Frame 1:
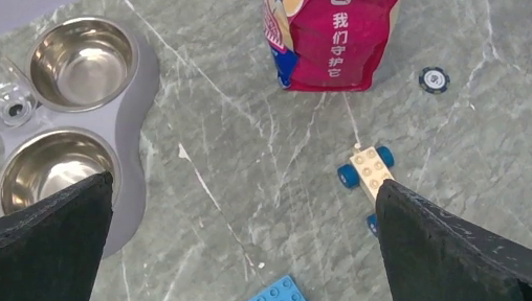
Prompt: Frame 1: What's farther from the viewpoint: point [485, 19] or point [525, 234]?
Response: point [485, 19]

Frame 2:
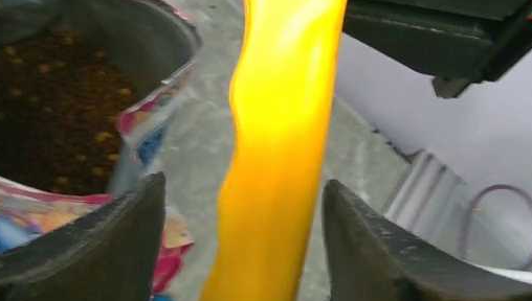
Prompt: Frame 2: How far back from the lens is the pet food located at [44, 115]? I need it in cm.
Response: 41

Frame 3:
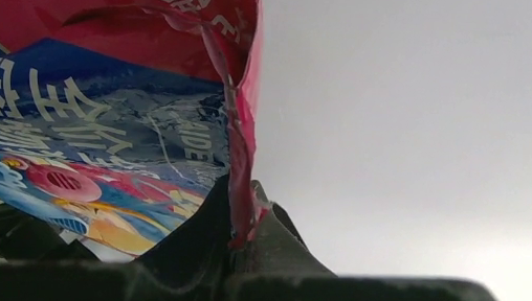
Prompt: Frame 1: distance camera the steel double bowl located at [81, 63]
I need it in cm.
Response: 57

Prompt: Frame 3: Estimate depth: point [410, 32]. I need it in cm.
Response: 69

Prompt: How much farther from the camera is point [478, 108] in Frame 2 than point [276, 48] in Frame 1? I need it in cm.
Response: 11

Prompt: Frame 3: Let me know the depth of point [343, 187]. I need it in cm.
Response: 74

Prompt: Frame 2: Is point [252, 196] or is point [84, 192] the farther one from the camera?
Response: point [84, 192]

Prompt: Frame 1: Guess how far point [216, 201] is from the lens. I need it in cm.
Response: 53

